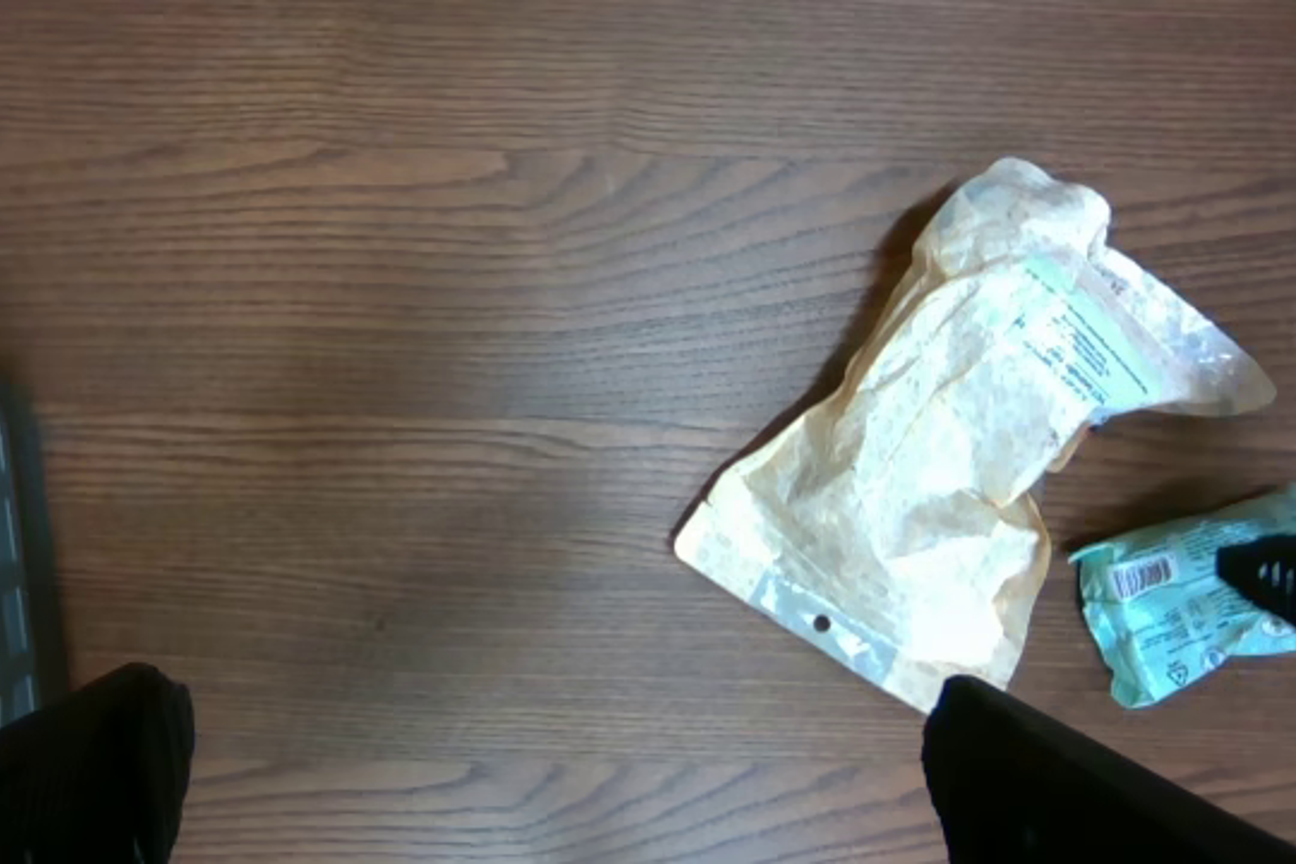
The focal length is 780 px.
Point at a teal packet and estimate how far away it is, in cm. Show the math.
Position in the image: (1174, 622)
Endpoints: (1188, 518), (1234, 657)
Size in pixels = √((1234 - 1188)² + (657 - 518)²) = 146 px
True size ≈ 6.4 cm
Distance from the camera = focal length · true size / size in pixels = 780 · 6.4 / 146 = 34.2 cm
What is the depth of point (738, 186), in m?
0.361
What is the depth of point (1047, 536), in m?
0.337
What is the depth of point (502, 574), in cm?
36.4
